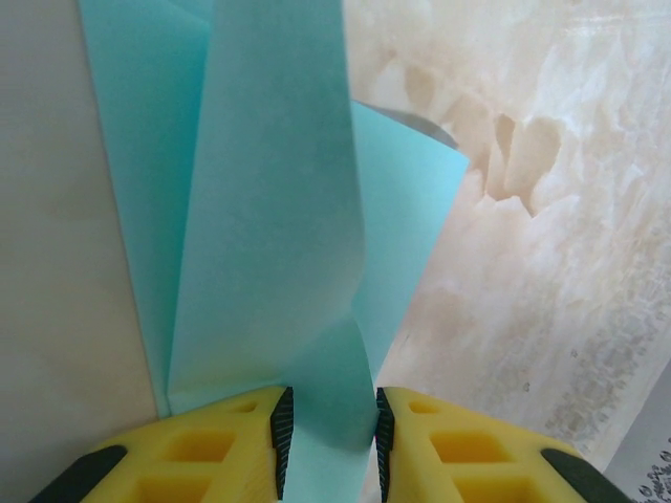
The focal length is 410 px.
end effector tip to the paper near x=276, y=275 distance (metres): 0.04
